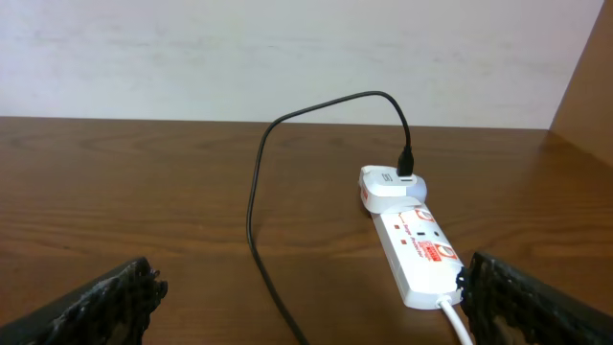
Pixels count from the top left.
Operator: Could you estimate how far the round white plug @ (392, 187) is from the camera, in m? Answer in JSON.
Robot: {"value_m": 0.339}
Operator: Give me the range from the camera to the charger @ (251, 207). Report lengths in m. Answer in JSON.
Robot: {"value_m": 0.377}
Operator: Depth of the socket @ (417, 254) from the viewer, in m? Answer in JSON.
Robot: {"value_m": 0.296}
Operator: In the actual world, the spot at pixel (22, 262) is how far from the spot at pixel (487, 302), in m? Answer in JSON.
Robot: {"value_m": 0.394}
Operator: What is the distance between the socket @ (417, 254) and the charger @ (251, 207), measured point to point, in m? Answer in JSON.
Robot: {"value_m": 0.193}
Operator: How far back from the lens is the spot at pixel (157, 87), in m? Answer in JSON.
Robot: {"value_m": 0.568}
